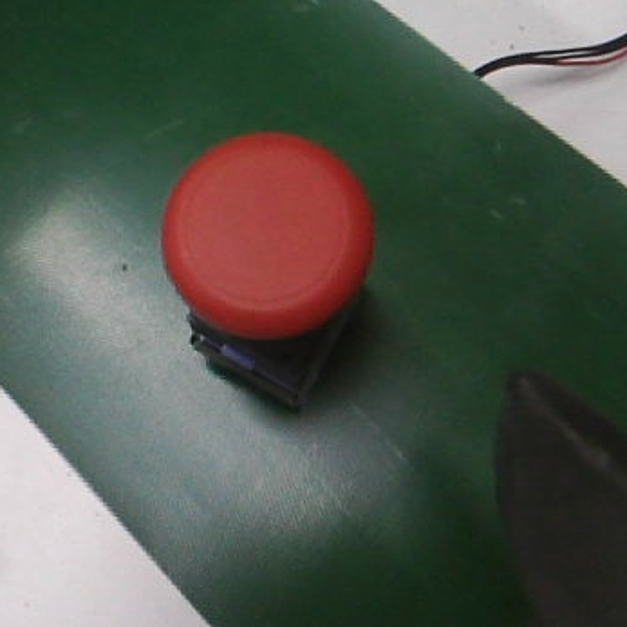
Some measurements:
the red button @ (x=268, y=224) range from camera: 0.169 m
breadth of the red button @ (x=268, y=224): 0.040 m
